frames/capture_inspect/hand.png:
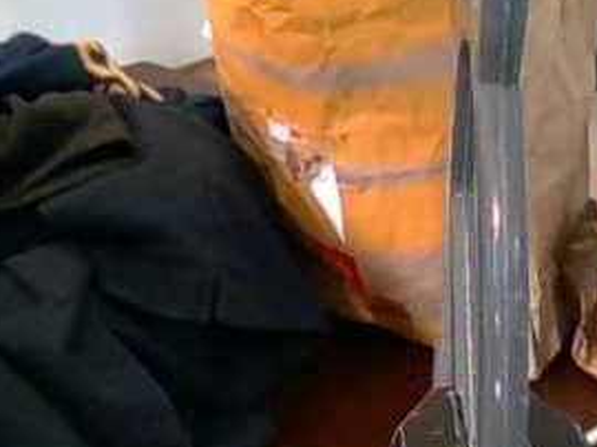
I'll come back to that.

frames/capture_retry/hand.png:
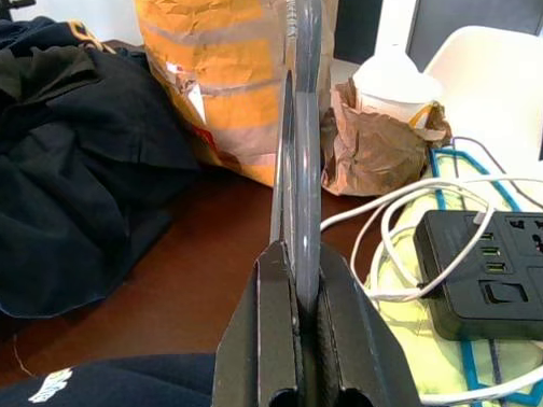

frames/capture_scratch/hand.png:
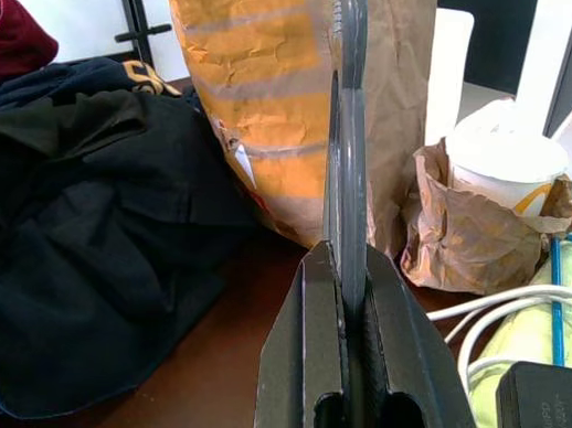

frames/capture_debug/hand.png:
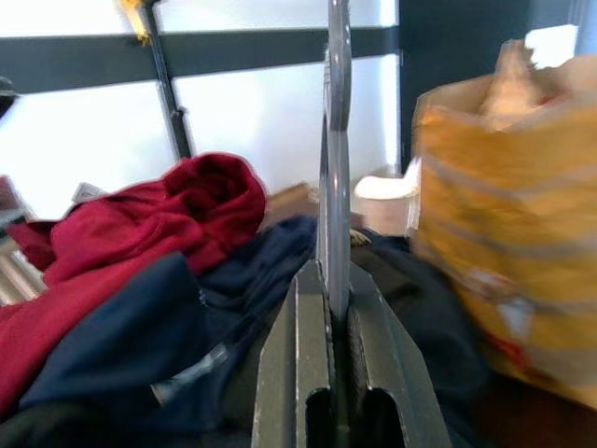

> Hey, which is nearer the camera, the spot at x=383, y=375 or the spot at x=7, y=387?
spot at x=383, y=375
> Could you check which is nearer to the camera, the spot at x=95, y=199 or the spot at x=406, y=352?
spot at x=406, y=352
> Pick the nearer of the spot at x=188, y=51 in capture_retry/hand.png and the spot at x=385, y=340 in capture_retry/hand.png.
spot at x=385, y=340 in capture_retry/hand.png
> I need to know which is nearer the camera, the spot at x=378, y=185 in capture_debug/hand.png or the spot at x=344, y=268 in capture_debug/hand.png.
spot at x=344, y=268 in capture_debug/hand.png
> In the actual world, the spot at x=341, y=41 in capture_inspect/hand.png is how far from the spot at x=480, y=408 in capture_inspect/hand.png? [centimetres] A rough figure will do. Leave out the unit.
34
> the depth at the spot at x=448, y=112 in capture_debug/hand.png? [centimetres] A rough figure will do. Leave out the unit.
27
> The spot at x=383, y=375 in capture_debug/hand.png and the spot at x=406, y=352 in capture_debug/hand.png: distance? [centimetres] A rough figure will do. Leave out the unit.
1
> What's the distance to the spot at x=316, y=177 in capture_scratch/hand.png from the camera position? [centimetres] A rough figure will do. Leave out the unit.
35
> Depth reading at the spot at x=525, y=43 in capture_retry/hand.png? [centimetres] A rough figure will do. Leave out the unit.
92
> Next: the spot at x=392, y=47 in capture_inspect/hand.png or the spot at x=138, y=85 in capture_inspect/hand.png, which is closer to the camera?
spot at x=392, y=47 in capture_inspect/hand.png
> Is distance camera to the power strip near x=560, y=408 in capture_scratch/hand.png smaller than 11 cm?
no
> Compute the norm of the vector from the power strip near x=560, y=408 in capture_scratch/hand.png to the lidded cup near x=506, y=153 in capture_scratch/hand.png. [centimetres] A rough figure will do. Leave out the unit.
18
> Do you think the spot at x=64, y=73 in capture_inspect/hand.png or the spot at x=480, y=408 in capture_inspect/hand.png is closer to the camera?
spot at x=480, y=408 in capture_inspect/hand.png
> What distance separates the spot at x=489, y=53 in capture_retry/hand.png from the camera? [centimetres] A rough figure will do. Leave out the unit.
96
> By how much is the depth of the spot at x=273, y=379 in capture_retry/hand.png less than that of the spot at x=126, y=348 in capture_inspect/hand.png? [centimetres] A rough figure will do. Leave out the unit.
33
